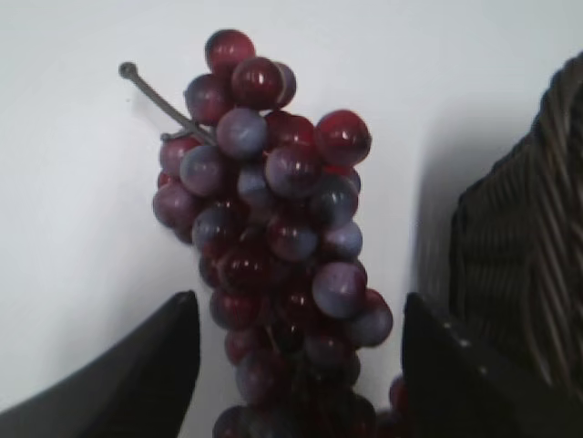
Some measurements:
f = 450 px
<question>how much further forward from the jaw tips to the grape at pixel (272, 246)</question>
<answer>36 mm</answer>
